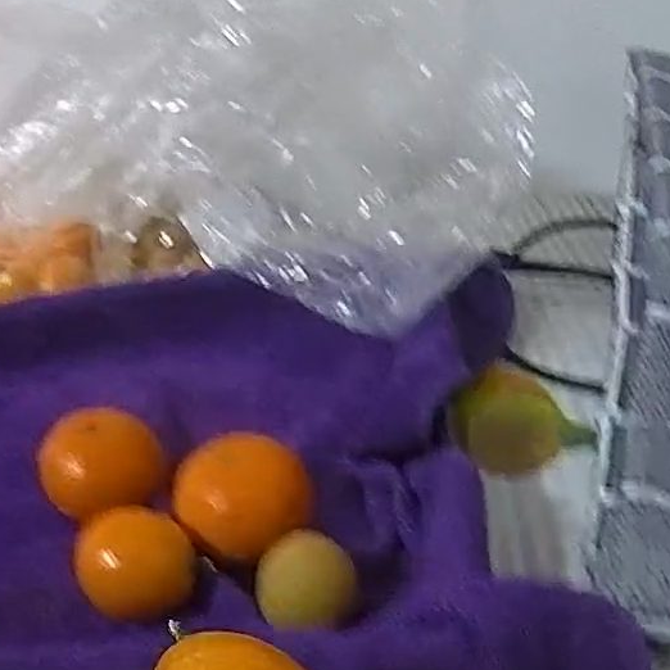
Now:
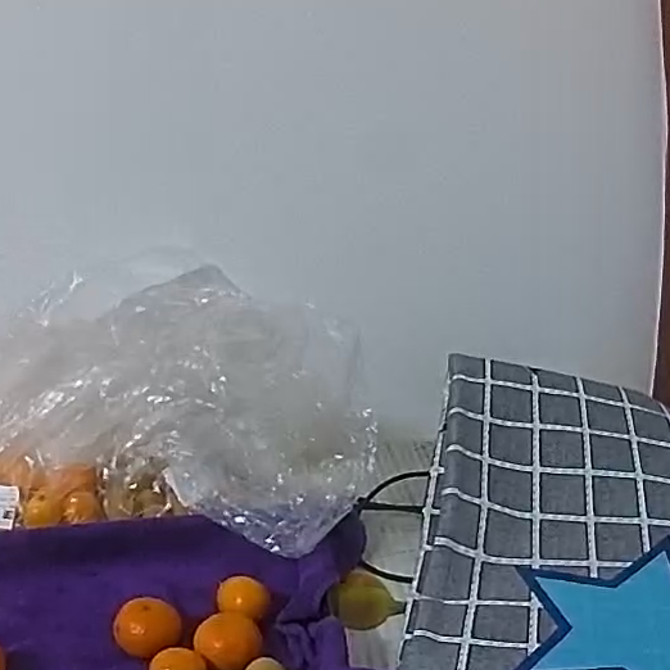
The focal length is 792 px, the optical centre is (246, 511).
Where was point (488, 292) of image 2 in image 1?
out of view
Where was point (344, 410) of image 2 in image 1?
[471, 83]
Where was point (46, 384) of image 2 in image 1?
[21, 114]
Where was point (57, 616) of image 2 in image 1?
out of view
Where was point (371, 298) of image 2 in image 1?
out of view
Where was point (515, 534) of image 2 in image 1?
out of view
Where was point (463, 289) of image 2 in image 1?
out of view
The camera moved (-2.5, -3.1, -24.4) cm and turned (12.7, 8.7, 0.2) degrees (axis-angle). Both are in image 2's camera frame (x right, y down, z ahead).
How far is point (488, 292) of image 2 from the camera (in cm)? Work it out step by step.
In image 1: out of view, so can't triangulate
Depth by eye ~ 68.2 cm
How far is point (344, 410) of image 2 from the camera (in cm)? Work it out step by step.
In image 1: (471, 83)
Lens distortion: too large to triangulate
Depth by eye ~ 54.0 cm
